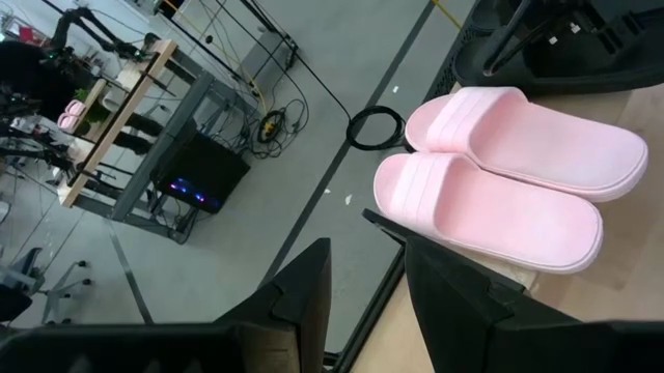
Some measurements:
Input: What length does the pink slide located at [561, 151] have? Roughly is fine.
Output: ~243 millimeters
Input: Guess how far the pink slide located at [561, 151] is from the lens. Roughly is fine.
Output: ~327 millimeters
